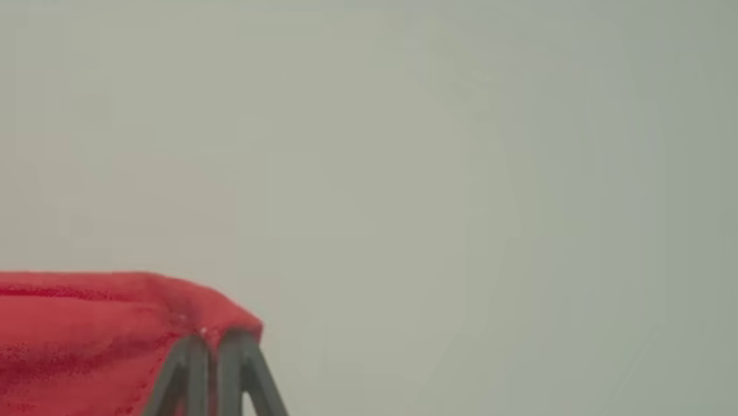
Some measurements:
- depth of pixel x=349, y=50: 264 mm
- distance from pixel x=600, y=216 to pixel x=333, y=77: 115 mm
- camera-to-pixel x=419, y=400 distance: 257 mm
